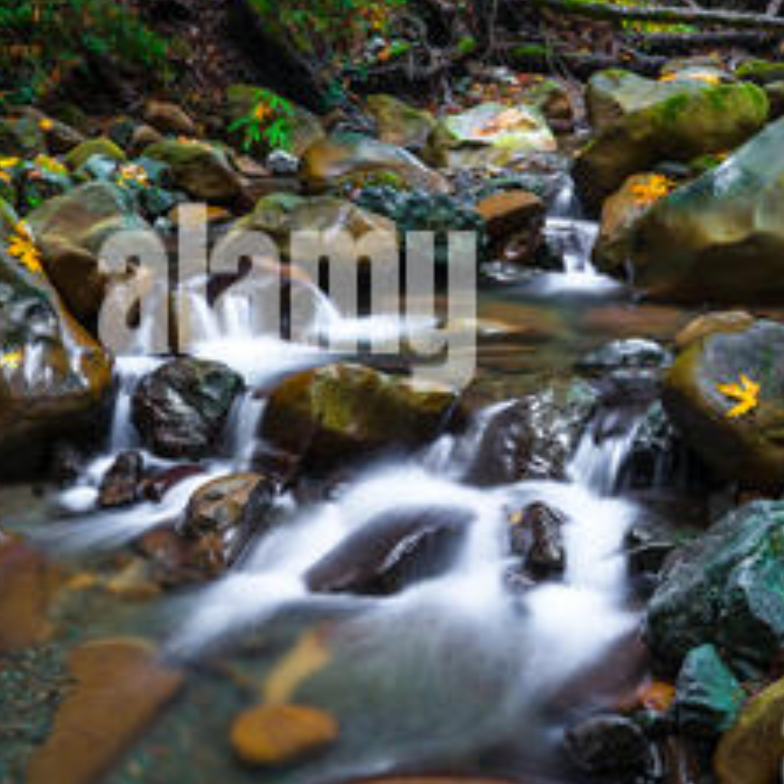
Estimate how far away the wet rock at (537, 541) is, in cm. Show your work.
Edges: (537, 501), (537, 581)
Actual span: about 34.5 cm
Span in pixels = 581 - 501 = 80 px
Focal length: about 820 px
Depth = focal length * actual span / span in pixels = 820 * 34.5 / 80 = 353.6 cm
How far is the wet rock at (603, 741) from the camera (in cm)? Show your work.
Edges: (565, 745), (652, 745)
Actual span: about 25.7 cm
Span in pixels = 652 - 565 = 87 px
Depth = focal length * actual span / span in pixels = 820 * 25.7 / 87 = 242.2 cm
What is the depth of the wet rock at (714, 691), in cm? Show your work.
Edges: (702, 644), (702, 737)
Actual span: about 27.0 cm
Span in pixels = 737 - 644 = 93 px
Depth = focal length * actual span / span in pixels = 820 * 27.0 / 93 = 238.1 cm
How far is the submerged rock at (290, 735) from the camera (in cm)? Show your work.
Edges: (228, 733), (338, 733)
Actual span: about 36.8 cm
Span in pixels = 338 - 228 = 110 px
Depth = focal length * actual span / span in pixels = 820 * 36.8 / 110 = 274.3 cm
